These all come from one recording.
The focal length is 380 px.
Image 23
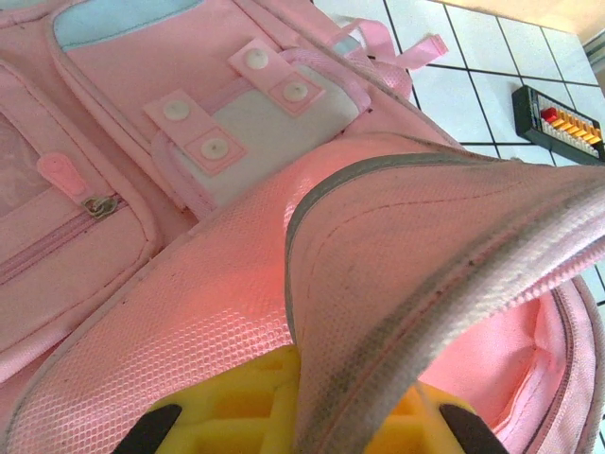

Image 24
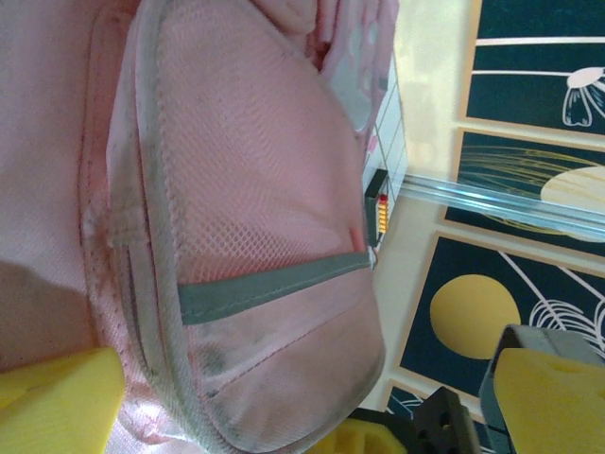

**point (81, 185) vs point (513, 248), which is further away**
Point (513, 248)

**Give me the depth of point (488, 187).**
Around 32.5 inches

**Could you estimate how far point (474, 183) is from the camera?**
Around 32.9 inches

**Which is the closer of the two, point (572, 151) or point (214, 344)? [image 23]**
Point (214, 344)

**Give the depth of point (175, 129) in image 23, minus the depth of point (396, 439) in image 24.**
3.4 inches

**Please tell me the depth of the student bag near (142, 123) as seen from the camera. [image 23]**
Around 9.3 inches

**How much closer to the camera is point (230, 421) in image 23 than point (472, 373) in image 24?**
27.5 inches

